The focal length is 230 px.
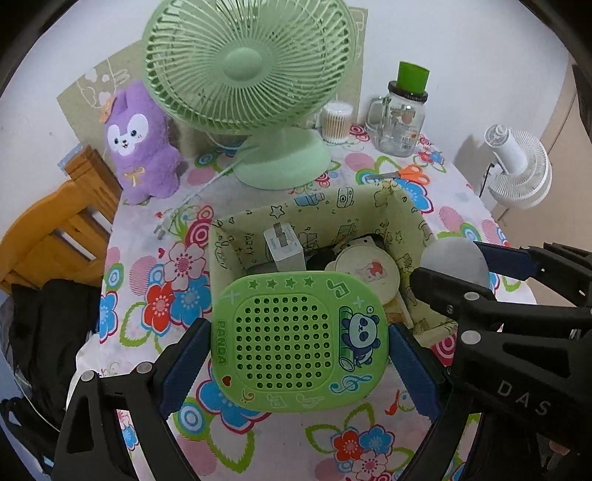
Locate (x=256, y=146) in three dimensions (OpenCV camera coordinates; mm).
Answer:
(-68, -163, 364)

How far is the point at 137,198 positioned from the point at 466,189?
2.063 feet

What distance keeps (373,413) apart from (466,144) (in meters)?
0.847

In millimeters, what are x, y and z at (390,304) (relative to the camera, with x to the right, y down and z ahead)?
(99, 66, 215)

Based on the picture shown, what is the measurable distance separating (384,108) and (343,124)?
0.086 metres

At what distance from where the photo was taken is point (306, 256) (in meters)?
0.275

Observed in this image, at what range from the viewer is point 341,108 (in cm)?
36.5

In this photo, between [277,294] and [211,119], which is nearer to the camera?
[277,294]

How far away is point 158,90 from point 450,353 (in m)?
0.448

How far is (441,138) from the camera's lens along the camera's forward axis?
55.3cm

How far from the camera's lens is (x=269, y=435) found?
17.2 cm

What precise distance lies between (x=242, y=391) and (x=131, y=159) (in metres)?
0.374

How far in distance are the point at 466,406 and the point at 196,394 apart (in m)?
0.259

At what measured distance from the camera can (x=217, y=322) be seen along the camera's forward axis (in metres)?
0.105

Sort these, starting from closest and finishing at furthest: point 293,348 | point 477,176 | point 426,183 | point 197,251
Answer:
point 293,348, point 197,251, point 426,183, point 477,176

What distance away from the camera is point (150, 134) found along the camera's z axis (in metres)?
0.281

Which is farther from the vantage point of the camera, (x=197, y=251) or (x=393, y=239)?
(x=197, y=251)

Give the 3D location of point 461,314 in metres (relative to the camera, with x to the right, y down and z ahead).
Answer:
(0.067, 0.029, 0.071)

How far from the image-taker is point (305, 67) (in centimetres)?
16.5

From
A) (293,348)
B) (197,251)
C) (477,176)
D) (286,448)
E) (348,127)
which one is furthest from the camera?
(477,176)

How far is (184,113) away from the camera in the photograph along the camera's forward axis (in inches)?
8.11

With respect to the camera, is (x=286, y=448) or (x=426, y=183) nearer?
(x=286, y=448)

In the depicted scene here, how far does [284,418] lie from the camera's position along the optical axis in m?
0.183
